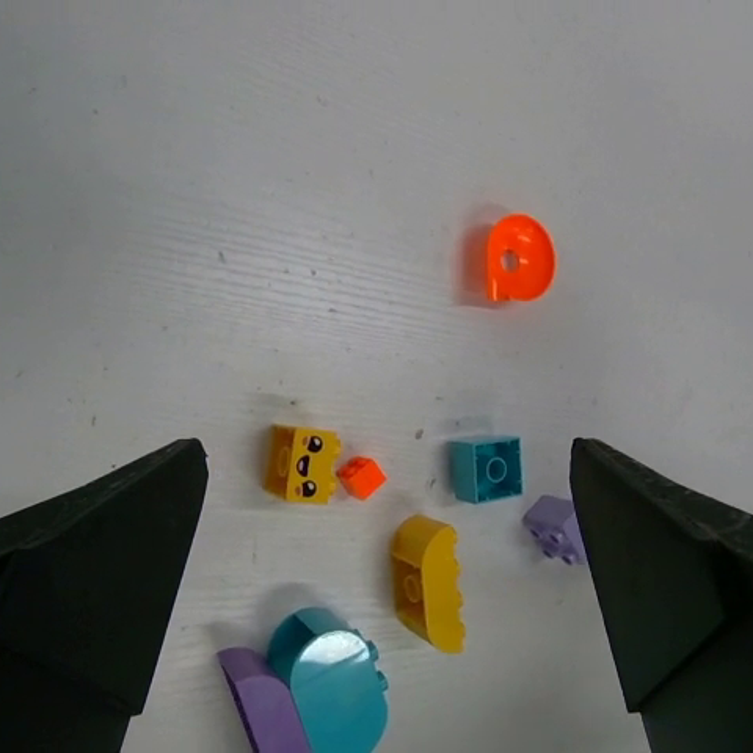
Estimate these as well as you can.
Q1. Holding the gripper still, which way must the purple block @ x=265, y=705 be shifted, right or left as the camera sees it, to end up at the gripper?
A1. right

Q2. In a Cartesian frame with y pointing up over the image, would subtracting the y of the purple block @ x=265, y=705 from the y of the teal block @ x=485, y=463 give a positive or negative number?
A2. positive

Q3. Which side of the teal block @ x=485, y=463 is the inner side, facing the purple block @ x=265, y=705, in the image, right or left?
A3. left

Q4. If detections are sorted by top-left-origin y in descending order, which comes first, the teal block @ x=485, y=463 or the purple block @ x=265, y=705?
A4. the purple block

